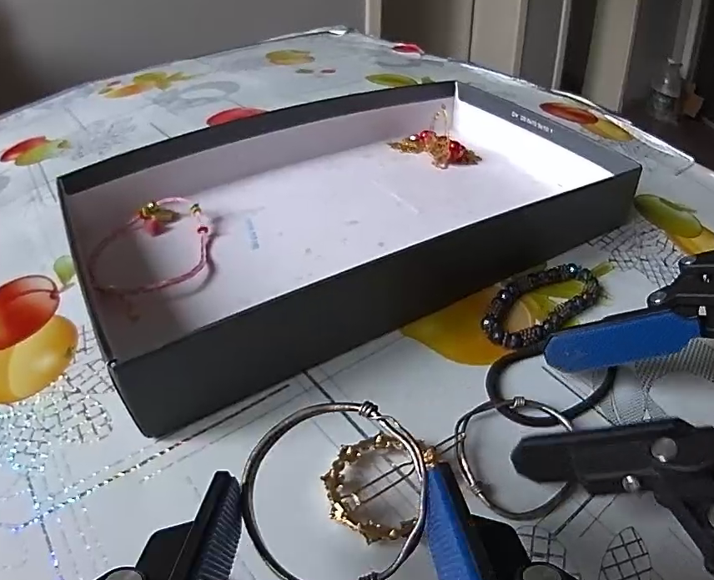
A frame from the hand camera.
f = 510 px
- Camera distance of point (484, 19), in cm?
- 220.5 centimeters
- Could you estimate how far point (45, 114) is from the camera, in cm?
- 48.4 centimeters
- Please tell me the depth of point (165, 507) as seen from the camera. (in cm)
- 14.7 centimeters
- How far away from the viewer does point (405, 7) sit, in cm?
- 203.4 centimeters
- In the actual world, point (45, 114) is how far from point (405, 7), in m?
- 1.958 meters
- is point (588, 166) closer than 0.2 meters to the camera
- no
